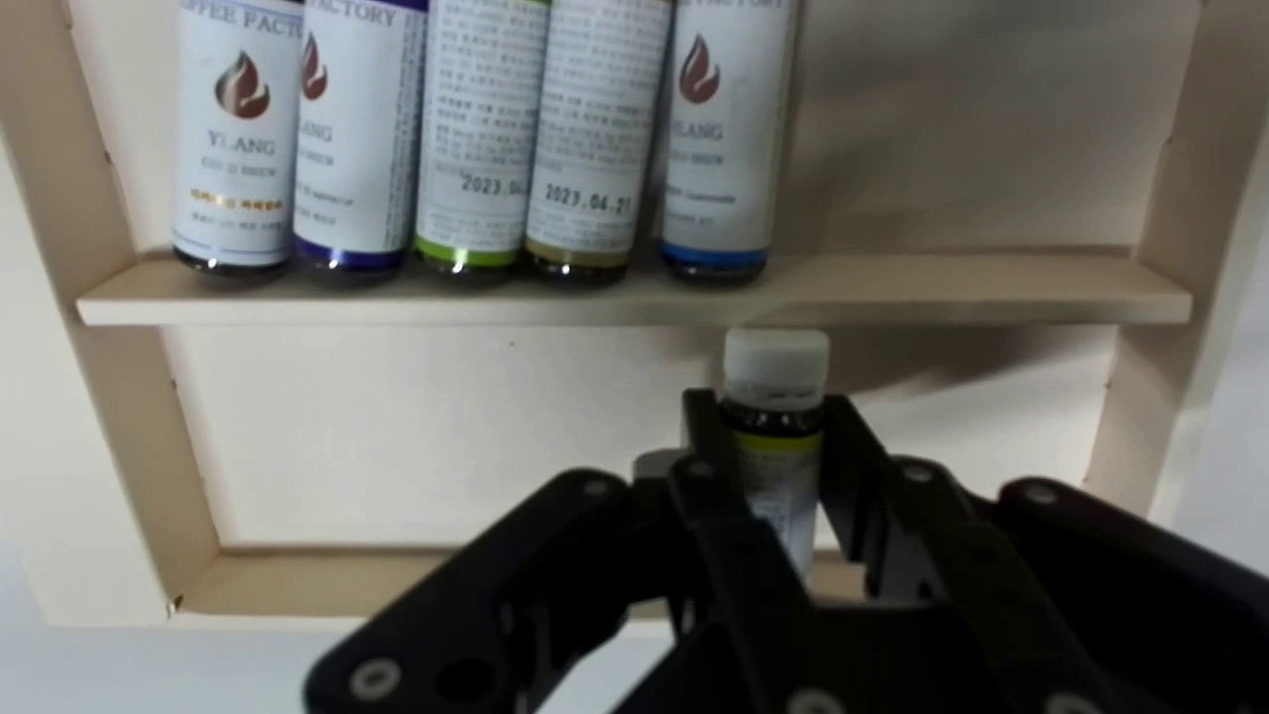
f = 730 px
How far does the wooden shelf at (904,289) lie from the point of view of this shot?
159 millimeters
